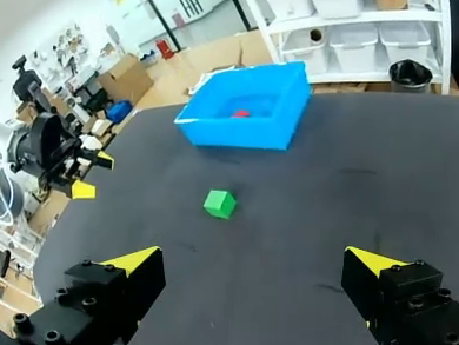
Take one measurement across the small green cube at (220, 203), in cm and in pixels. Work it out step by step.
True size ≈ 4.4 cm
Edge pixels: (206, 196), (233, 210)
Apparent size = sqrt((233 - 206)^2 + (210 - 196)^2) = 30 px
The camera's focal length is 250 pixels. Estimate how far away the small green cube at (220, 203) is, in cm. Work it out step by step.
Distance from the camera = focal length * true size / apparent size = 250 * 4.4 / 30 = 36.7 cm
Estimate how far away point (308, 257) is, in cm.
27.2
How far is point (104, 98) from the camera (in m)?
3.163
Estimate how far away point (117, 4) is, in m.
3.262
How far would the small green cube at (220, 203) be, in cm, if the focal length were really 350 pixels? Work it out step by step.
Distance from the camera = focal length * true size / apparent size = 350 * 4.4 / 30 = 51.3 cm
